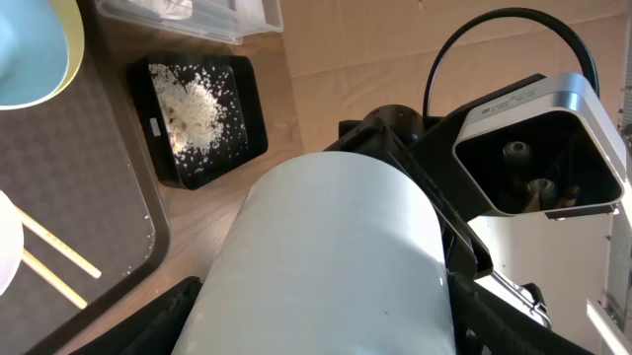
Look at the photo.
Question: What is the depth value of the spot at pixel (119, 166)?
[A] 22.7 cm
[B] 37.7 cm
Answer: B

Question: Report the point-to-point distance between the spot at pixel (26, 150) and the spot at pixel (119, 166).
[A] 9.4 cm
[B] 5.0 cm
[C] 1.4 cm
[D] 2.7 cm
Answer: A

Question: So how far away from us is the spot at pixel (174, 189) in this picture?
[A] 5.7 cm
[B] 11.4 cm
[C] 45.7 cm
[D] 22.8 cm
Answer: C

